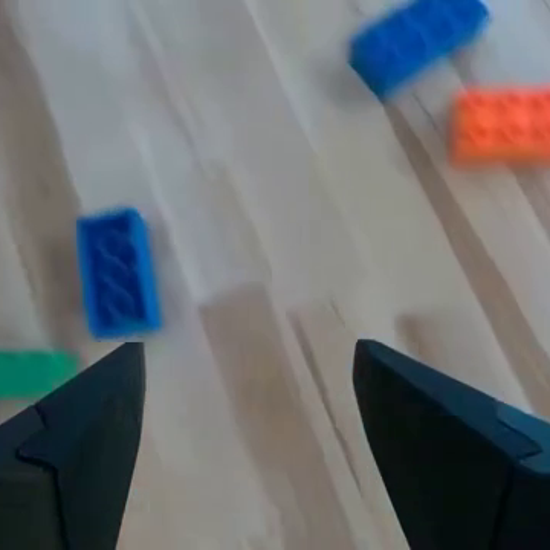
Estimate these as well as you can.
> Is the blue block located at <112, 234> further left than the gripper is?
yes
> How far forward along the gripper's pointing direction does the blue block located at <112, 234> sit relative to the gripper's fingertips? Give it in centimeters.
15.6 cm
